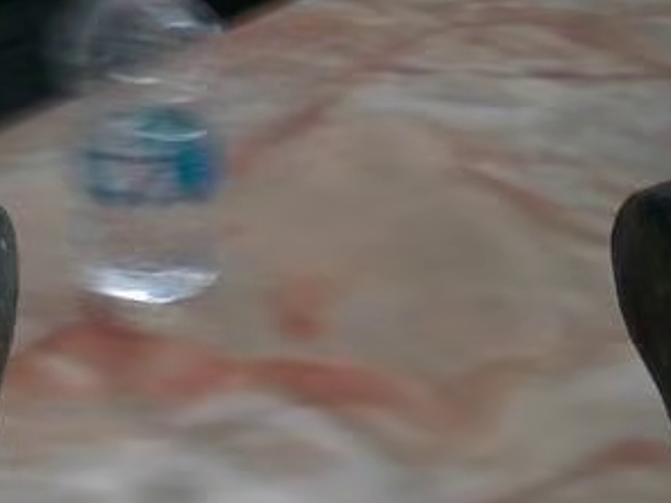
Operator: Given 1 meter, is the surface at column 467, row 28 nearer the camera than that? Reply YES or NO.
Robot: YES.
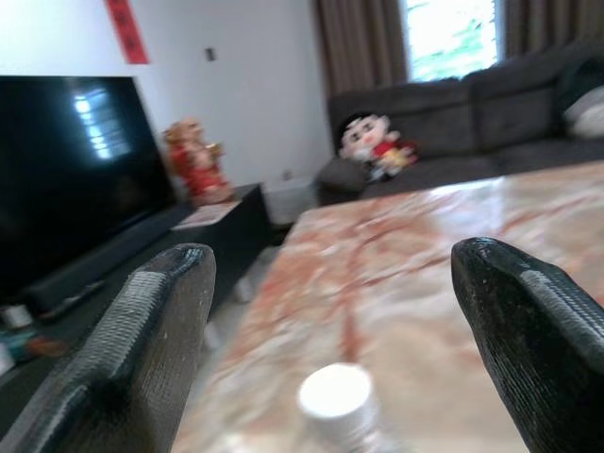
Operator: Given 0.2 meters, is the surface at column 403, row 310 nearer the camera than that? Reply YES or NO.
Robot: NO.
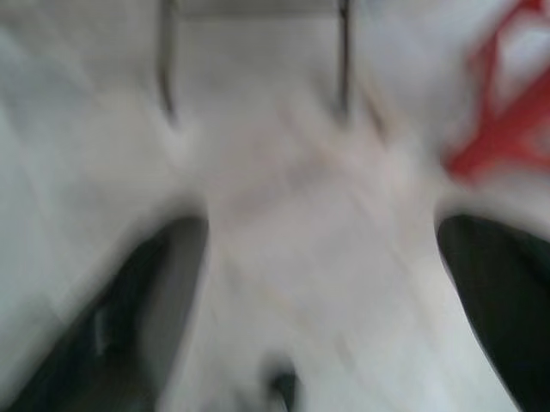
Operator: Given 0.3 meters, is the surface at column 387, row 133 nearer the camera than that? Reply YES or NO.
Robot: NO.
